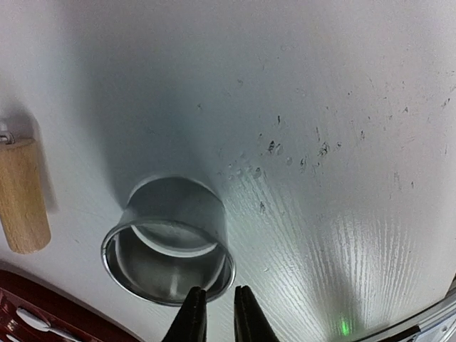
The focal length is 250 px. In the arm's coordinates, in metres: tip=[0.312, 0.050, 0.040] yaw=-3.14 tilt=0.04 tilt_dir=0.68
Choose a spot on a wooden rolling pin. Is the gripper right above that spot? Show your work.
Wooden rolling pin: pixel (23, 209)
Spot straight below the gripper: (228, 262)
Error right in the picture: about -0.107 m
Error up in the picture: about 0.026 m
Picture right, in the arm's axes = (cos(yaw), sin(yaw)) = (cos(-3.14), sin(-3.14)) = (-1.000, -0.002)
Picture up, in the arm's axes = (-sin(yaw), cos(yaw)) = (0.002, -1.000)
Move = error right * picture right + error up * picture up = -0.107 * (-1.000, -0.002) + 0.026 * (0.002, -1.000) = (0.107, -0.026) m
Goal = tip + move = (0.312, 0.050) + (0.107, -0.026) = (0.419, 0.024) m
Distance to move = sqrt(0.107^2 + (-0.026)^2) = 0.110 m
Lined up (within 0.02 m)? 0.110 >= 0.02, so no
